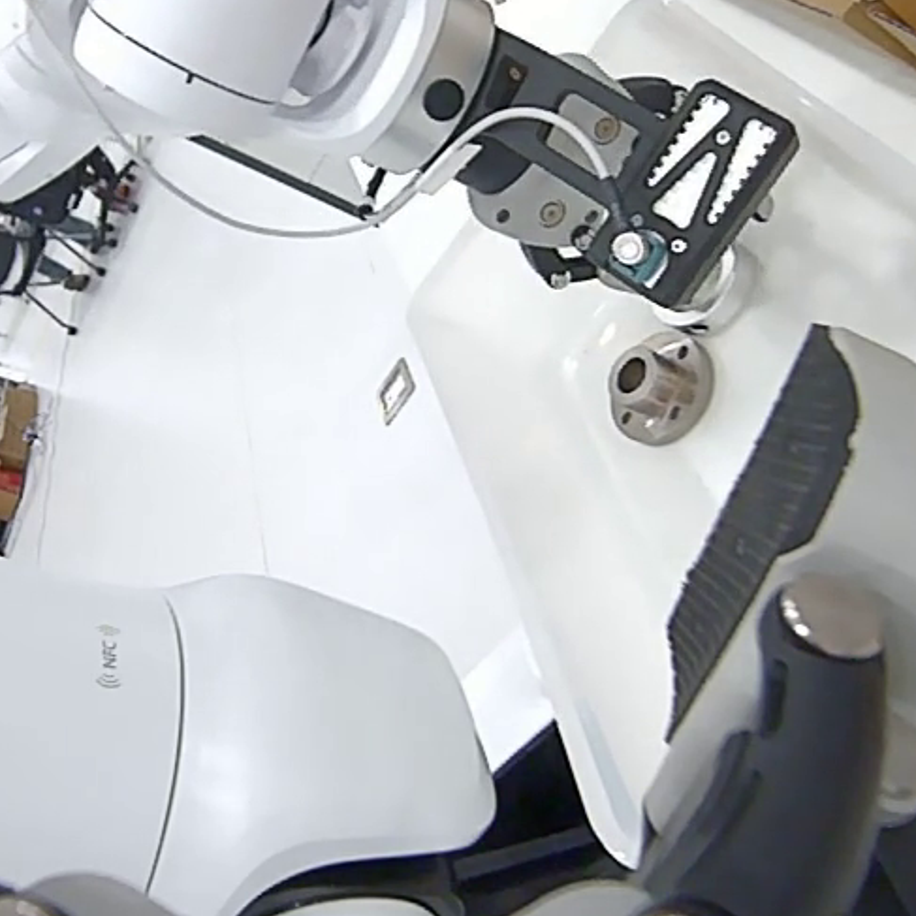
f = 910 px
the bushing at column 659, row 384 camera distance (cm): 41.4
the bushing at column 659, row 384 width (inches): 1.9
